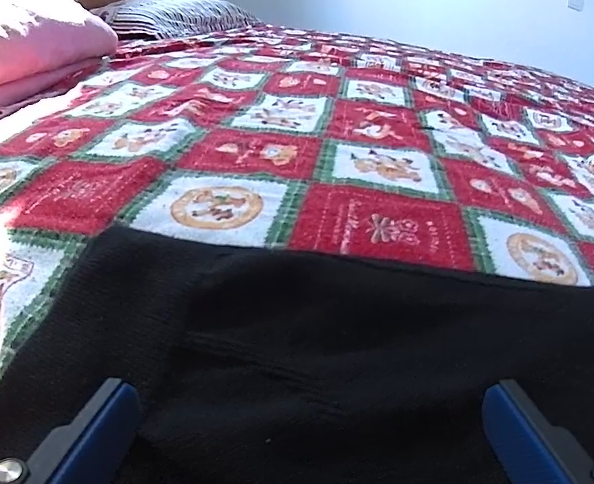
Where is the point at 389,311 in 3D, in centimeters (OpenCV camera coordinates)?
(3.4, 2.6, 14.9)

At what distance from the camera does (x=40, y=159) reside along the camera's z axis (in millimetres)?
281

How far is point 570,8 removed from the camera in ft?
5.653

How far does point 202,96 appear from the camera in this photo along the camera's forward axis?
0.445 meters

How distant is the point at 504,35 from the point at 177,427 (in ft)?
8.225

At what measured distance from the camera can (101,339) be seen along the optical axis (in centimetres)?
12.8

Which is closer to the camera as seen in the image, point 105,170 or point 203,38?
point 105,170

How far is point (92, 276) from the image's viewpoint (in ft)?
0.471

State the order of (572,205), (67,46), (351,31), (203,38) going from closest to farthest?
(572,205), (67,46), (203,38), (351,31)

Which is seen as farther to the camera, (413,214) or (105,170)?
(105,170)

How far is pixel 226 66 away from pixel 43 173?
415 millimetres

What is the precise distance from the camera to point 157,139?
308 millimetres

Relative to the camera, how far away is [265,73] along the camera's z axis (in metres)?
0.570

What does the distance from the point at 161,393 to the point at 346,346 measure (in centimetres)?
6.5

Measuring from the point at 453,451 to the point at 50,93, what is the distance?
603 millimetres

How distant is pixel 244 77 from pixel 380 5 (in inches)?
74.19

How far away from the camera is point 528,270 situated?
0.205 metres

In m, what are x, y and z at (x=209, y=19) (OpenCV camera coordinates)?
(-0.272, -0.687, 1.127)

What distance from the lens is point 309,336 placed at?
0.142m

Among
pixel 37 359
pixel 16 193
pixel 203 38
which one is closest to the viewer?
pixel 37 359

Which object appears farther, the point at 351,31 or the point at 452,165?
the point at 351,31

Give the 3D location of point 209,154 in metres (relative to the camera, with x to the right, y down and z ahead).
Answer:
(-0.065, -0.065, 0.299)

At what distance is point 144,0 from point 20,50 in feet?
2.493
